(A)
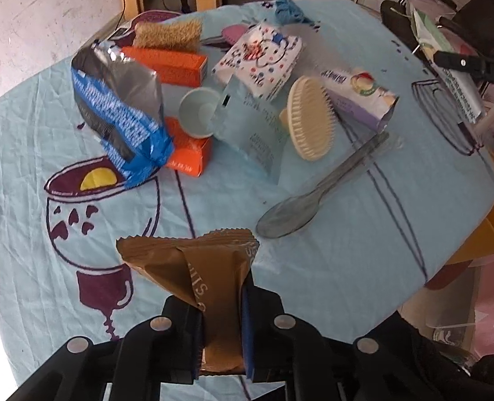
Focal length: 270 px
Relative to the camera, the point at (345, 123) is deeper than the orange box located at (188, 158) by 5 cm.
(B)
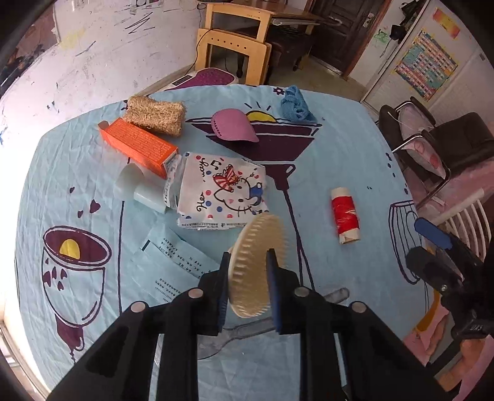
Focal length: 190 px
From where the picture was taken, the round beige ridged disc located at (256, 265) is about 10 cm away.
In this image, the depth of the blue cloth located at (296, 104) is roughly 20 cm.
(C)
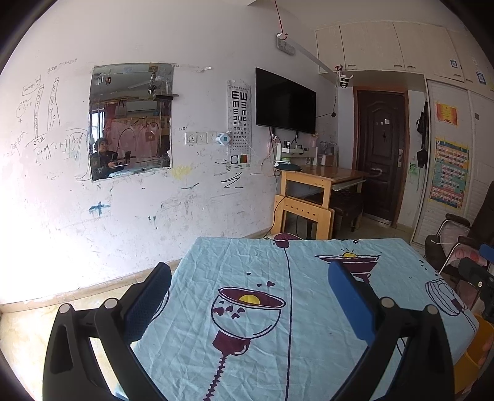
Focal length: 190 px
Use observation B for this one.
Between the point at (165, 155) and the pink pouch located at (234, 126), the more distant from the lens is the pink pouch located at (234, 126).
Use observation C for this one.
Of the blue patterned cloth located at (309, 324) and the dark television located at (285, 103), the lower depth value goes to the blue patterned cloth.
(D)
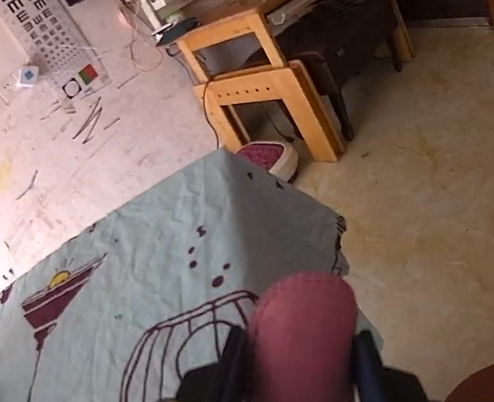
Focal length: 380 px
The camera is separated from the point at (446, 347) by 80 cm.
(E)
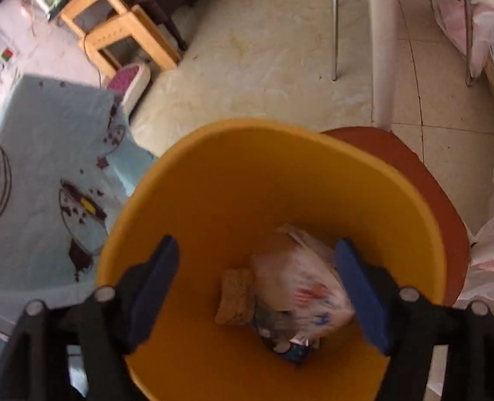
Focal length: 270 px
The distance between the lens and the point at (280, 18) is 123 cm.
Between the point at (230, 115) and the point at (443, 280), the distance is 106 cm.
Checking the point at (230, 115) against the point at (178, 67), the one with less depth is the point at (230, 115).
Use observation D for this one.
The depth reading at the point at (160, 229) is 35 cm.
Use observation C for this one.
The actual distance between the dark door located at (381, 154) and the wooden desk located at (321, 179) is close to 158 cm.
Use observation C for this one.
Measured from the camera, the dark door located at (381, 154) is 216 cm away.
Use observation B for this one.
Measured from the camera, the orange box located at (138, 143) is 14 cm away.
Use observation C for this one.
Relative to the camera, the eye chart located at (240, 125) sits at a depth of 145 cm.
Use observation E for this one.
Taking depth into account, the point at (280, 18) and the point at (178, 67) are 66 cm apart.
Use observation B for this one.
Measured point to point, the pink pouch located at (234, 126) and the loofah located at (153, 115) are 8 cm apart.
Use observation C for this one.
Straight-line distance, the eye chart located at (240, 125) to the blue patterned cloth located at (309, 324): 151 cm.
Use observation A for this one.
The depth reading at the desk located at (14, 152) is 20 cm.
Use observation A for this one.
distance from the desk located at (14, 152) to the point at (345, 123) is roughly 33 cm
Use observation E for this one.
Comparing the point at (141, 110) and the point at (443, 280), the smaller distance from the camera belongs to the point at (443, 280).
